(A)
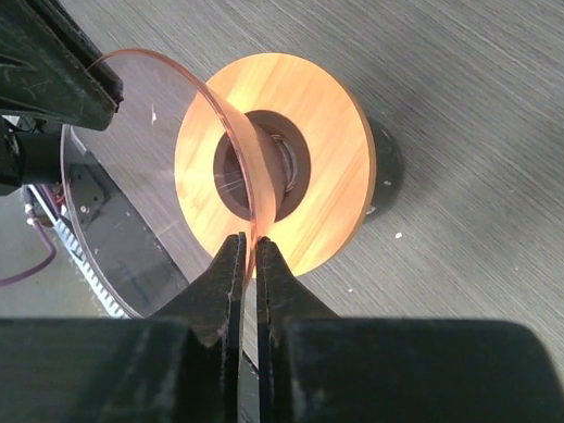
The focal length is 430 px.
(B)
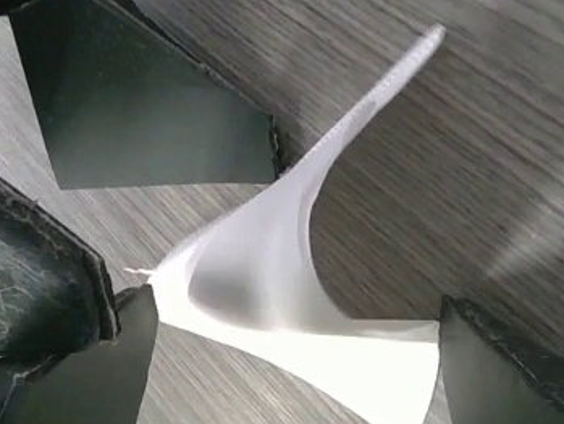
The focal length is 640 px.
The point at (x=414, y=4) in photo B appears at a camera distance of 0.141 metres.
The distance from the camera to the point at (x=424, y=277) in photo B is 0.155 metres.
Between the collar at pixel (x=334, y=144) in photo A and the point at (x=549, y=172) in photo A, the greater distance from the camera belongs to the point at (x=549, y=172) in photo A.
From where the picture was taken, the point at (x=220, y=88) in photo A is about 0.231 metres away.
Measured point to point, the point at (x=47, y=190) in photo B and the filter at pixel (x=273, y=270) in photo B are 0.138 metres apart.
